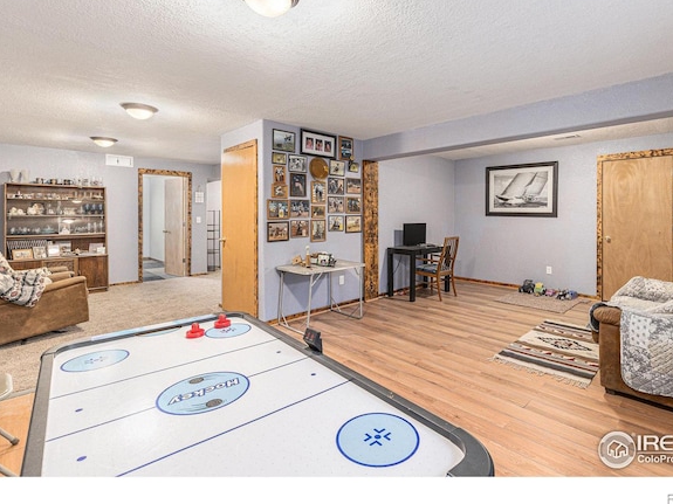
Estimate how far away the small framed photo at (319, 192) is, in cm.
464.1
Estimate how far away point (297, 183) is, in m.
4.422
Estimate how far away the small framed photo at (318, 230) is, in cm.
467.2
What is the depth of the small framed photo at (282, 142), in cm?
422.7
